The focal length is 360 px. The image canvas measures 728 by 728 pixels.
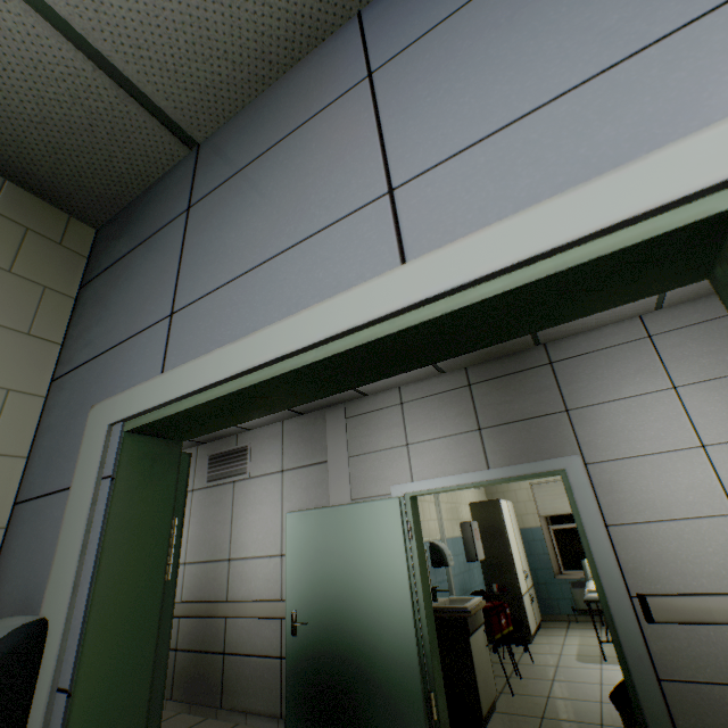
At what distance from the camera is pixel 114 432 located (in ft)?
3.73

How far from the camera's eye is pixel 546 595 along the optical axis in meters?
6.97

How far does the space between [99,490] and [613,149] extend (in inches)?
58.0

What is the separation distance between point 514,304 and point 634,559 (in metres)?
3.21

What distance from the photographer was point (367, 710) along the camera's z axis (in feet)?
10.7

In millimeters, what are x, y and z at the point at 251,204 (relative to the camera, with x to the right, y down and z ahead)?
(-359, -512, 1166)

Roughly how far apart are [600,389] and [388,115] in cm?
324

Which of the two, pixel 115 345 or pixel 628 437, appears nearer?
pixel 115 345

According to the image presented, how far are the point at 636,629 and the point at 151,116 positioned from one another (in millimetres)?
4228

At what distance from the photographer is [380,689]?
10.7 ft

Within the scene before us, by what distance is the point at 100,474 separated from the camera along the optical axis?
1.08m

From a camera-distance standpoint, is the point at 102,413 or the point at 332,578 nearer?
the point at 102,413

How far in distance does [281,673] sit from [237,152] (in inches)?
193

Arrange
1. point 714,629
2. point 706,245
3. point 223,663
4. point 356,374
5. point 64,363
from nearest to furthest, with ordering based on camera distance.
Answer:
1. point 706,245
2. point 356,374
3. point 64,363
4. point 714,629
5. point 223,663

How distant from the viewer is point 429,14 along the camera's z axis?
1.01 meters

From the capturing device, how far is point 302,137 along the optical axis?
1.14 metres

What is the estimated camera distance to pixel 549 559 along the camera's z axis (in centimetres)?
711

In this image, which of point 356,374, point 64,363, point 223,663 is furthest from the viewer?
point 223,663

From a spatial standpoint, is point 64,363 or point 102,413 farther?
point 64,363

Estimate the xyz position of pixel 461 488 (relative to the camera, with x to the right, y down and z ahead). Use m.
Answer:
(0.98, 1.25, 3.66)

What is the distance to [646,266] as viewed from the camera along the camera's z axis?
0.60m

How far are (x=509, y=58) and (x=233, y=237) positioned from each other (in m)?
0.86

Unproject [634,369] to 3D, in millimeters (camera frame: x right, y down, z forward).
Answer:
(2376, 45, 3201)
